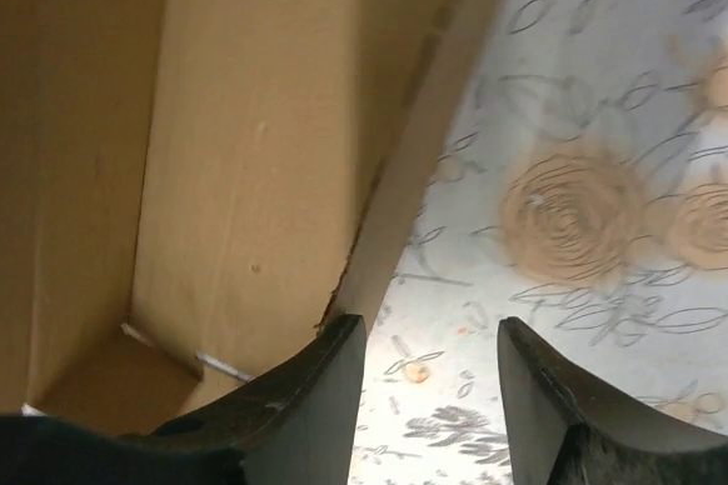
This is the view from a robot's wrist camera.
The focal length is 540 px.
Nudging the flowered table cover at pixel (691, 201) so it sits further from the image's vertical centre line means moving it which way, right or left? right
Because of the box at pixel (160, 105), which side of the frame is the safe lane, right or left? right
